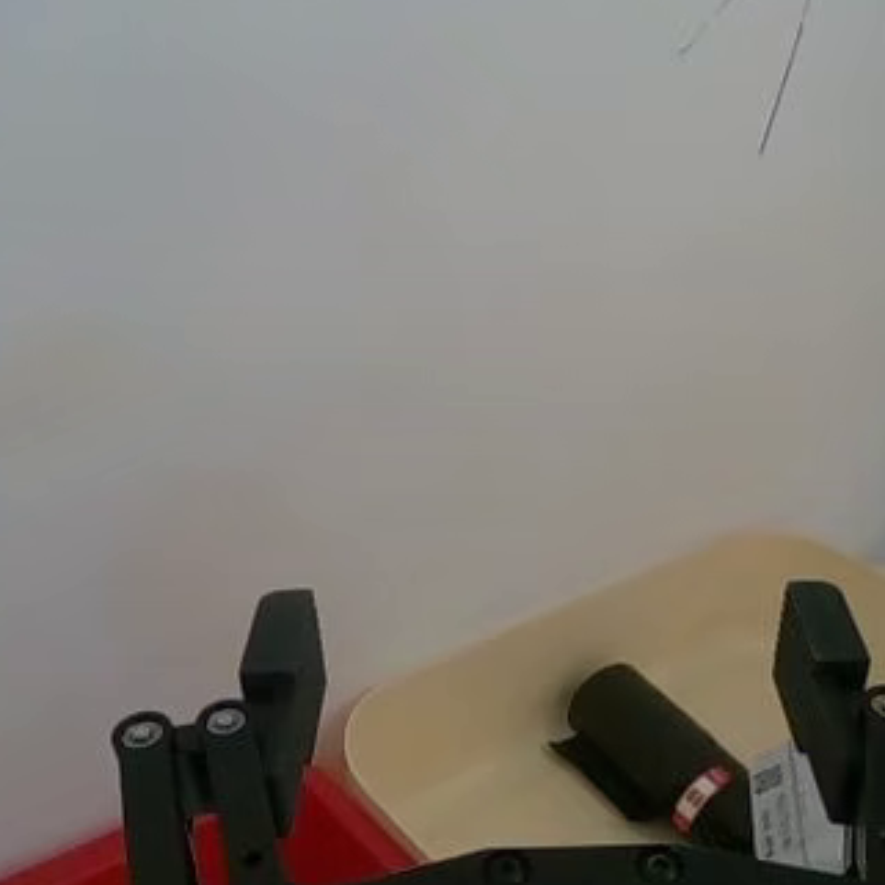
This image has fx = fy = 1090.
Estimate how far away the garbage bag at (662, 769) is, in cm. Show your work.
Real span ≈ 5.9 cm
Edge pixels: (623, 814), (699, 727)
Span in pixels = √((699 − 623)² + (814 − 727)²) = 116 px
Depth = focal length × real span / span in pixels = 1090 × 5.9 / 116 = 55.4 cm
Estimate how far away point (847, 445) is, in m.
0.720
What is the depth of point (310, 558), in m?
0.424
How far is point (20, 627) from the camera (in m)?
0.347
